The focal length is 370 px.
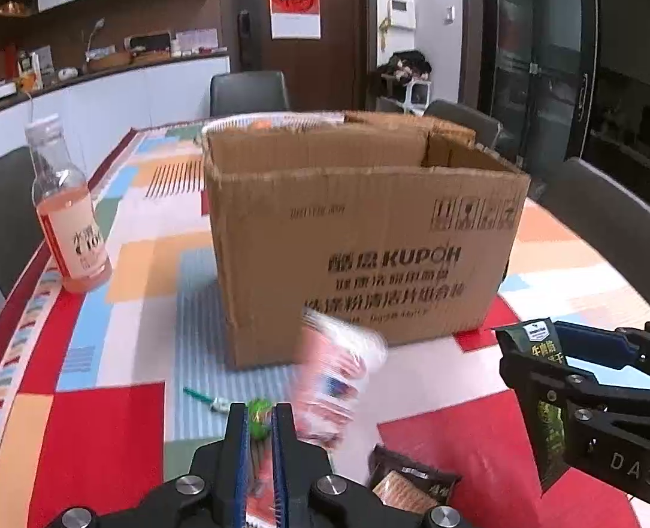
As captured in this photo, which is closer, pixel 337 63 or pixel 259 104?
pixel 259 104

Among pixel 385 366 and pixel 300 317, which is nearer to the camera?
pixel 300 317

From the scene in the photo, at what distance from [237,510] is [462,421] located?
0.225m

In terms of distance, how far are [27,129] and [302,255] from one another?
289mm

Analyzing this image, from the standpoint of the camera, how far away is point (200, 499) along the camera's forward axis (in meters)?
0.065

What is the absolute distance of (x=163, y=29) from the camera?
5.621 ft

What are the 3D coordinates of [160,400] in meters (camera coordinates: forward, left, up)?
(0.238, 0.120, -0.099)

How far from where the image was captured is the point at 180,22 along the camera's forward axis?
5.670 ft

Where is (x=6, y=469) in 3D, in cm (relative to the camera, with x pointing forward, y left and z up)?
(15.7, 22.3, -14.1)

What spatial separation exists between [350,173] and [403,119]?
58.7 centimetres

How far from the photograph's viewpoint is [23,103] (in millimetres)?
1020

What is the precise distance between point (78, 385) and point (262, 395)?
0.153 m

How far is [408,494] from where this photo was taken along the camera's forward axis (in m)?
0.180

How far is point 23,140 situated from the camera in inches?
40.45

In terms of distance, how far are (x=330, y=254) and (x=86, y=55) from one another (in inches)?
88.00

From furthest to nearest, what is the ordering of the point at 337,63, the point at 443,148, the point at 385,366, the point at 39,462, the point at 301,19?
the point at 337,63
the point at 301,19
the point at 443,148
the point at 385,366
the point at 39,462

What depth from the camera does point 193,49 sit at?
5.923 ft

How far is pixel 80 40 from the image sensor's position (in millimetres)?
1550

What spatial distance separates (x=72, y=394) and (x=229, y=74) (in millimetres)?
1758

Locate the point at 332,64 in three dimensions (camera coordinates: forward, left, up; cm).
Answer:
(232.3, -11.0, 140.4)

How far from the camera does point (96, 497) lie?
164 millimetres

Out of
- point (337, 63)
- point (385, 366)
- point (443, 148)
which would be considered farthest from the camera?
point (337, 63)
